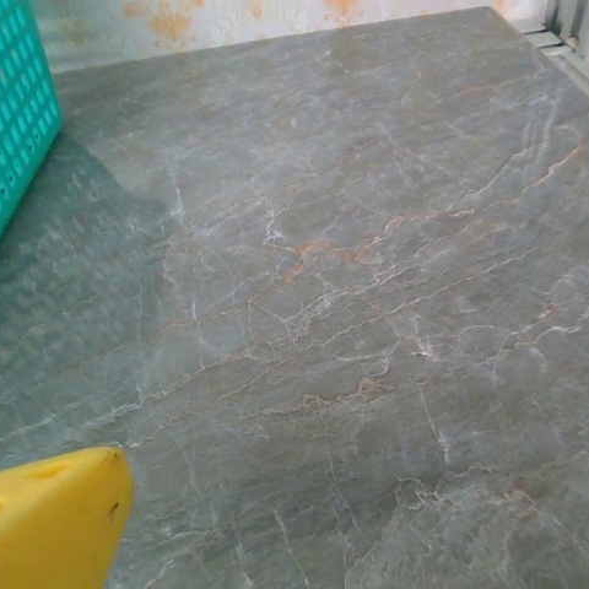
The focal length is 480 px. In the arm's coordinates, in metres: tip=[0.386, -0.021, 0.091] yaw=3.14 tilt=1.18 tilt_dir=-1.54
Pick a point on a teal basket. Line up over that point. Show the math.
Teal basket: at (6, 135)
Spot straight below the gripper: (386, 560)
Error right in the picture ≈ -0.196 m
Error up in the picture ≈ 0.195 m
Picture right, in the arm's axes = (cos(yaw), sin(yaw)) = (cos(3.14), sin(3.14)) = (-1.000, 0.002)
Picture up, in the arm's axes = (-sin(yaw), cos(yaw)) = (-0.002, -1.000)
Move = error right × picture right + error up × picture up = -0.196 × (-1.000, 0.002) + 0.195 × (-0.002, -1.000) = (0.196, -0.195) m
Target = tip + move = (0.386, -0.021) + (0.196, -0.195) = (0.582, -0.216) m
Length of the move = √(0.196² + (-0.195)²) = 0.276 m
Lined up already (within 0.02 m)? 0.276 ≥ 0.02, so no
